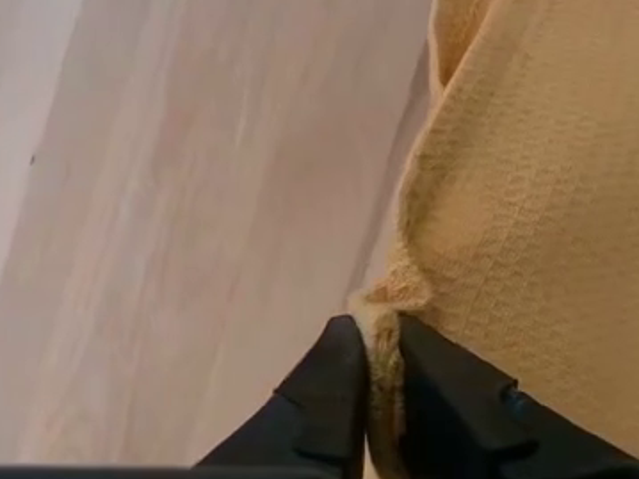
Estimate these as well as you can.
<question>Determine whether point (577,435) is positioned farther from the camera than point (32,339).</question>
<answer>nope</answer>
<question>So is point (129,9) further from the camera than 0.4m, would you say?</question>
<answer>nope</answer>
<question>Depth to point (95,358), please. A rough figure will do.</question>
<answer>Roughly 0.27m from the viewpoint.</answer>
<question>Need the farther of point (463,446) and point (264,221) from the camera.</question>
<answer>Farther: point (264,221)</answer>
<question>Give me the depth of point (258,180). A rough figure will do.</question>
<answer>It's about 0.24m away.</answer>
